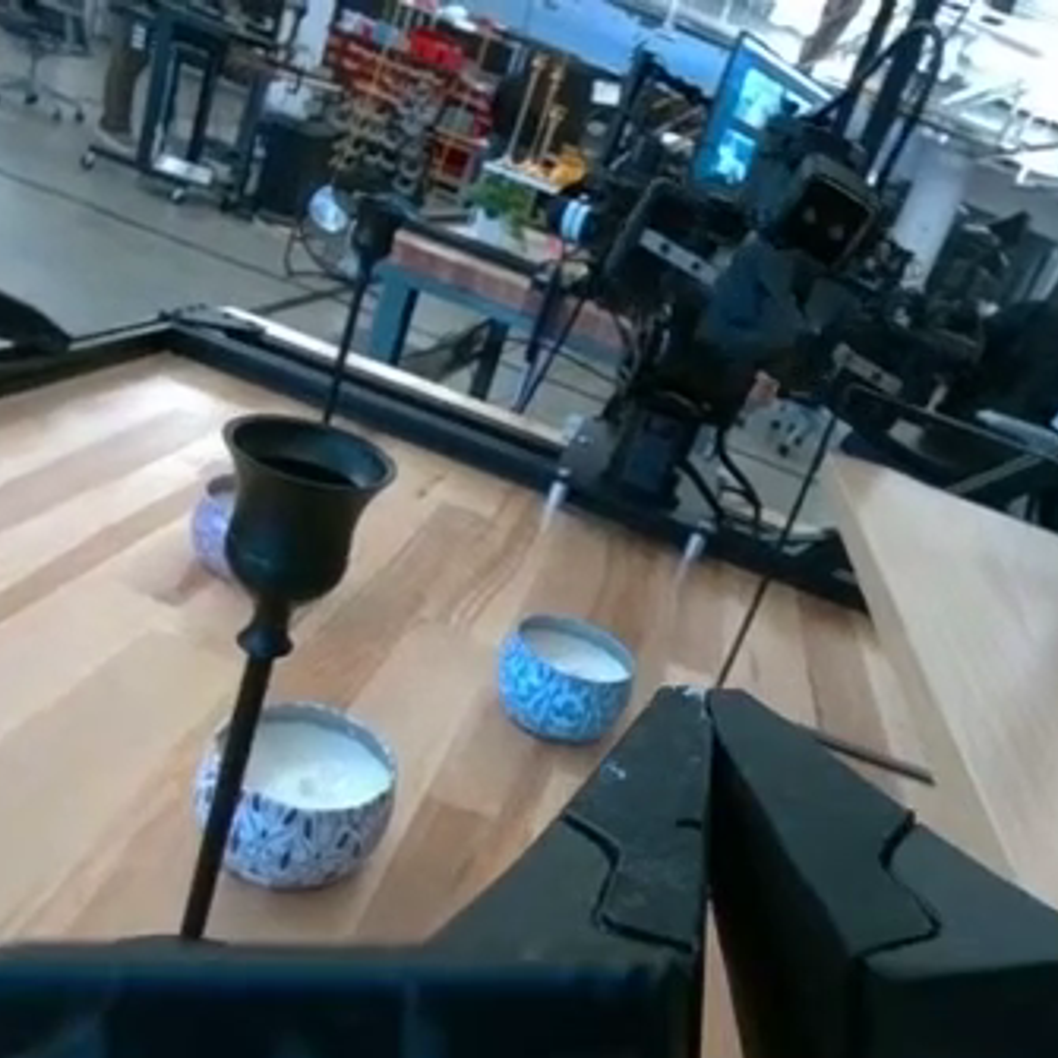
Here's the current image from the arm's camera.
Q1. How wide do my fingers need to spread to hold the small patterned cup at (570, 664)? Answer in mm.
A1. Probably around 61 mm.

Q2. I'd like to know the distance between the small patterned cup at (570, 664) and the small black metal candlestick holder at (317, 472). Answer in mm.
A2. It's about 283 mm.

